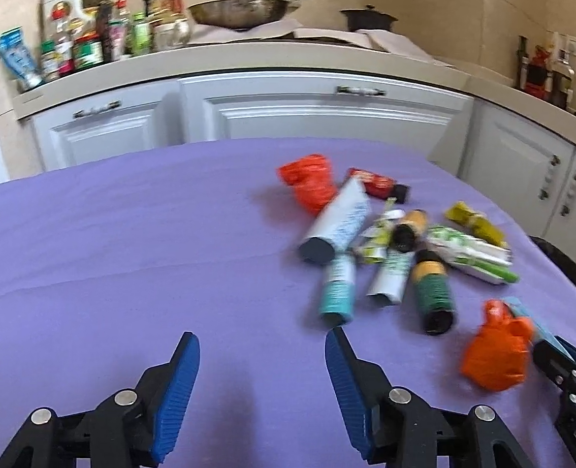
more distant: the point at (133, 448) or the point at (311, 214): the point at (311, 214)
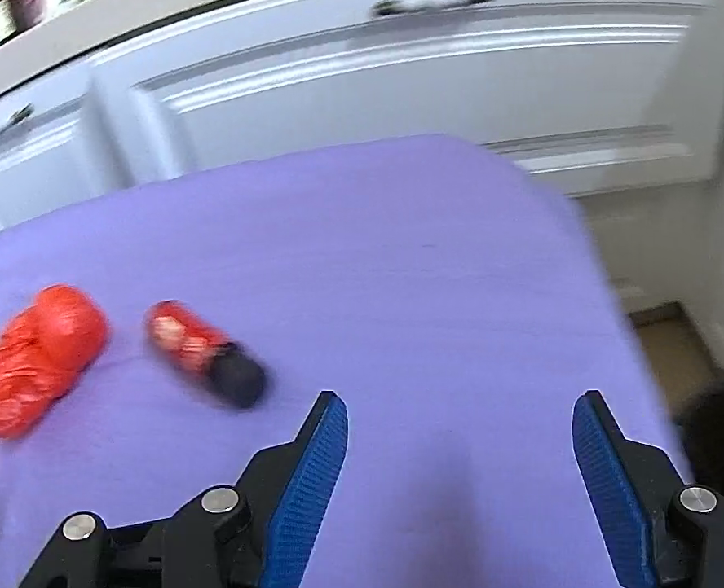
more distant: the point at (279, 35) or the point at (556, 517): the point at (279, 35)
